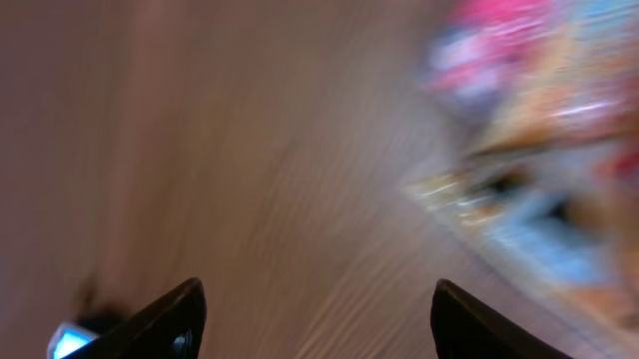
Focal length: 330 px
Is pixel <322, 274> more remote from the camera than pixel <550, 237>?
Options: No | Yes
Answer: Yes
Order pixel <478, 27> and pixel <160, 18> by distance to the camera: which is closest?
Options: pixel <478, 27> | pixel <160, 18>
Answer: pixel <478, 27>
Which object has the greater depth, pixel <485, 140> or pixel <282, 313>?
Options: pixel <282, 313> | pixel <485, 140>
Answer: pixel <282, 313>
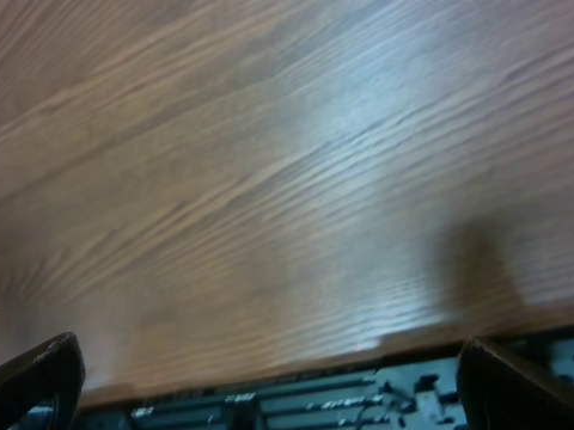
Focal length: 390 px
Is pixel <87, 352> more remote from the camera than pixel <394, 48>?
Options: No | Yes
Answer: Yes
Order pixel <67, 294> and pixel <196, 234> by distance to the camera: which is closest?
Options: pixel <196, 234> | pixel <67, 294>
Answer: pixel <196, 234>
